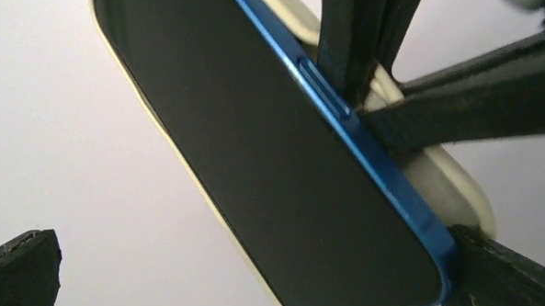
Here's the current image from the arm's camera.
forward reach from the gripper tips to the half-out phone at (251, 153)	3.3 cm.
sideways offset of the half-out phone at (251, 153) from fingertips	Right: 0.2 cm.
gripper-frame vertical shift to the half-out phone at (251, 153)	Up: 0.7 cm.
